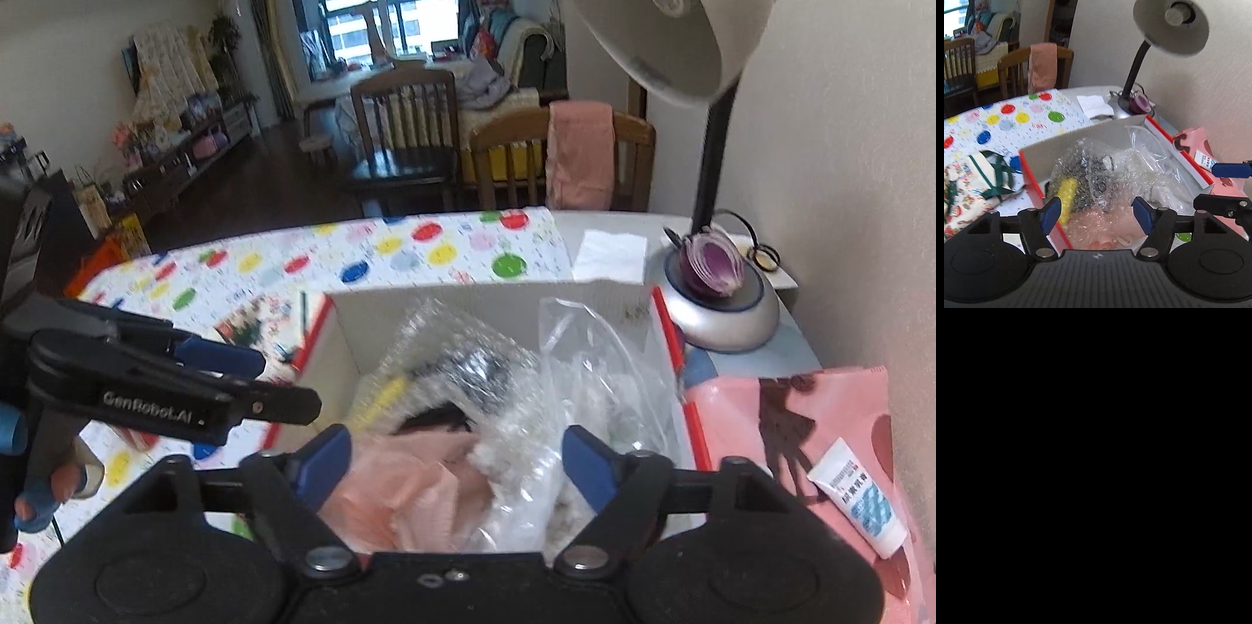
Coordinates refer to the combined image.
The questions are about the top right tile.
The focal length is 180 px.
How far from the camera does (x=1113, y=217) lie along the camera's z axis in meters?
0.231

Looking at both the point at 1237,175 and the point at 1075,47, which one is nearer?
the point at 1237,175

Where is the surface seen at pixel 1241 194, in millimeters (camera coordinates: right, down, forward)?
(447, 124, 405)

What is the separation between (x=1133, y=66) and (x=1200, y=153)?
32.1cm

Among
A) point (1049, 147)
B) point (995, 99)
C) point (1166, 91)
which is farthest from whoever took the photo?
point (995, 99)

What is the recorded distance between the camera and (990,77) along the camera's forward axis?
4.513 feet

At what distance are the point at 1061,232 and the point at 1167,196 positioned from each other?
15.4cm

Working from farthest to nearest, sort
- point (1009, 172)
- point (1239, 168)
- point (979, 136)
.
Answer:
point (979, 136), point (1009, 172), point (1239, 168)

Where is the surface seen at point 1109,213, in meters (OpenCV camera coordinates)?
(0.016, 0.081, 0.234)

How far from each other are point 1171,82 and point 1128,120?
0.341 metres

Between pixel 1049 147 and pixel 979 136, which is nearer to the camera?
pixel 1049 147

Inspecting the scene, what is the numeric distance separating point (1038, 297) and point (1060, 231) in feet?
0.486

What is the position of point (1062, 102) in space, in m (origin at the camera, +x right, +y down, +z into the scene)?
(-0.105, -0.154, 0.506)

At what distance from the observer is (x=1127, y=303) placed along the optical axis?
3.4cm

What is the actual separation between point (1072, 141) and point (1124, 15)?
62.8cm

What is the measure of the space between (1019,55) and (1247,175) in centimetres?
95.9

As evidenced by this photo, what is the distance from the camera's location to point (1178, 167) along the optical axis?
330mm

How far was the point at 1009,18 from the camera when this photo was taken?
1172 millimetres

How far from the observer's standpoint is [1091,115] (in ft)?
1.577

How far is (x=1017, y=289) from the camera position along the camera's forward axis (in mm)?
36

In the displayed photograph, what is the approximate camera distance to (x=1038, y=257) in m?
0.053

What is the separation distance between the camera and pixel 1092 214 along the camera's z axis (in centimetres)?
23.8
